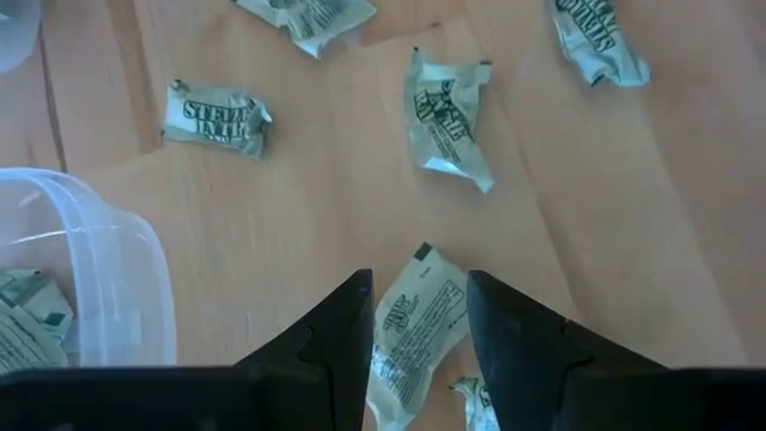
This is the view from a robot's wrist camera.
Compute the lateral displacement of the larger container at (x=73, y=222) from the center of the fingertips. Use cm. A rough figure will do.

10 cm left

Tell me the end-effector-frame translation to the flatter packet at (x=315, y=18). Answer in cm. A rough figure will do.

4 cm left; 8 cm up; 7 cm forward

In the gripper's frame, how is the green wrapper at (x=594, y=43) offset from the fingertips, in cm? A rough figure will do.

6 cm right; 7 cm up; 5 cm forward

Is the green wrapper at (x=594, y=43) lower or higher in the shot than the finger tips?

higher

